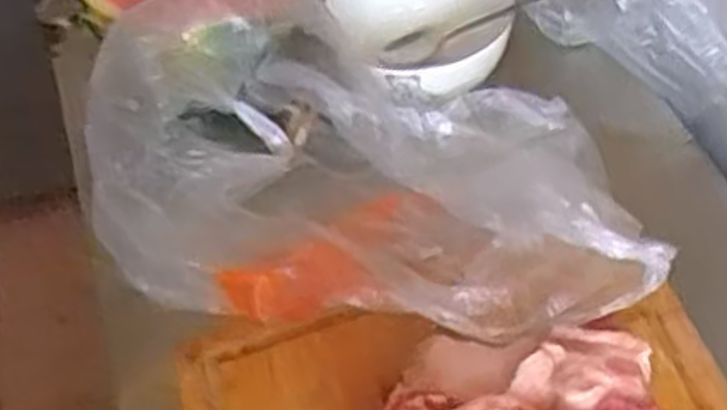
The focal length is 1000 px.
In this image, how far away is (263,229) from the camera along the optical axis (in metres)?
0.618

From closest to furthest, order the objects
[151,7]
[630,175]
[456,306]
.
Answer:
[456,306]
[151,7]
[630,175]

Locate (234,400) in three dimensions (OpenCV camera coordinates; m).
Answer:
(-0.073, 0.111, 0.589)

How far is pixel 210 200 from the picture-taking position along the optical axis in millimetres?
642

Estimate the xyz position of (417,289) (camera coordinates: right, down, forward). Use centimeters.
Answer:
(3.1, 4.8, 57.1)

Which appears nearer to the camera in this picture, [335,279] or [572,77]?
[335,279]

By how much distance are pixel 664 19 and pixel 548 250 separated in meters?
0.218

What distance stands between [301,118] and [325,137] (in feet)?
0.082

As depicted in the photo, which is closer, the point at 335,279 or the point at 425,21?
the point at 335,279

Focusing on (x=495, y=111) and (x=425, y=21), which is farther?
(x=425, y=21)

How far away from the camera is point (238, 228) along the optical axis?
0.629 metres

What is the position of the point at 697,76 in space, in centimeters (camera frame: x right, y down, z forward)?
(24.4, -9.4, 70.9)

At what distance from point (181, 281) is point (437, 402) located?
0.164m

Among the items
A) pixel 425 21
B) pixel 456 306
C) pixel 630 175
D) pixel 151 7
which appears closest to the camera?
pixel 456 306

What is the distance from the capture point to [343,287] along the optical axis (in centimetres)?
56.4

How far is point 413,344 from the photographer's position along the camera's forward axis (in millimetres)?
589

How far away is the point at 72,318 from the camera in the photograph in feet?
5.017

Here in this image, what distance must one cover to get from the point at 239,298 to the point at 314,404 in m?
0.074

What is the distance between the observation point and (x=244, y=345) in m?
0.618

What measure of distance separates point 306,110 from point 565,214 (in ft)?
0.889

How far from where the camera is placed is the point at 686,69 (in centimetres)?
71.1

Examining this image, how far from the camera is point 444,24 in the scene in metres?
0.774

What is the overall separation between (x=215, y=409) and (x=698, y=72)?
0.408 metres
